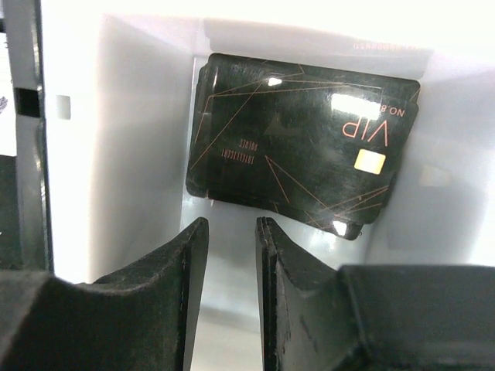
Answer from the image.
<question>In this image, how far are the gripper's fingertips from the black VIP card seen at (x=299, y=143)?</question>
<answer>5.1 cm</answer>
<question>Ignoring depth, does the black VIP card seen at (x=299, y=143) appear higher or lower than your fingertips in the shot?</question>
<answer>higher</answer>
